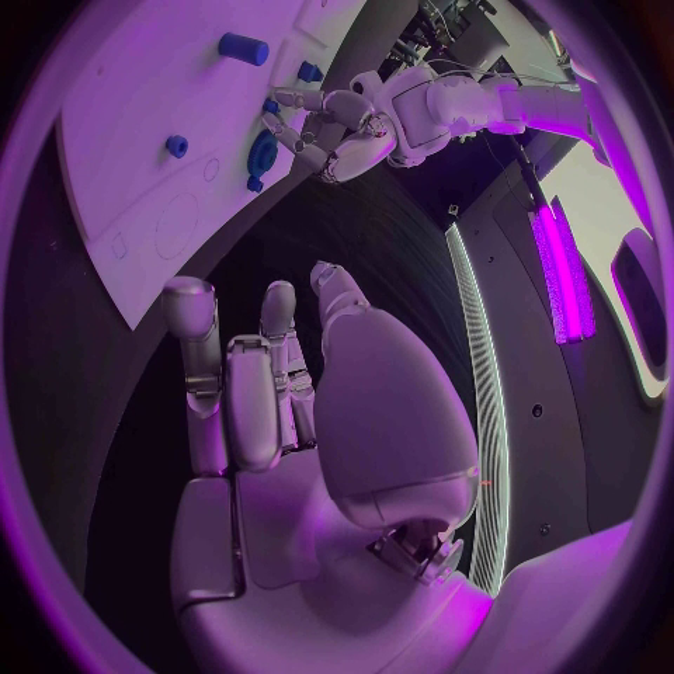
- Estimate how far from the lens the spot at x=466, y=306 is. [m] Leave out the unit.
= 2.112
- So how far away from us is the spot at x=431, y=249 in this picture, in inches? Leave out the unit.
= 84.7
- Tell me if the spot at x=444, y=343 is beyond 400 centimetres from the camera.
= no
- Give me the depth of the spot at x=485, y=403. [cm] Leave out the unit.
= 144.8
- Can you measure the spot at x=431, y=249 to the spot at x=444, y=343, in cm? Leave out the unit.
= 119.0
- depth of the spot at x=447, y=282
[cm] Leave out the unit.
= 207.8
